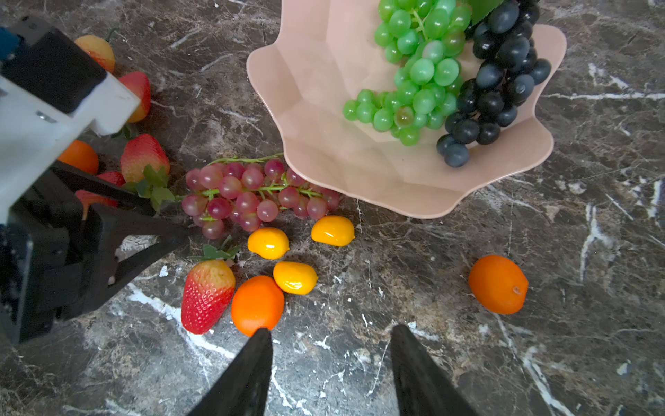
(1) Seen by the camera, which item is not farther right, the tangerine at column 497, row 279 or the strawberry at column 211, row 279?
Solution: the strawberry
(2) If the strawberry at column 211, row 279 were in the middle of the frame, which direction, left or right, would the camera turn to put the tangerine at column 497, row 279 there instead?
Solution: right
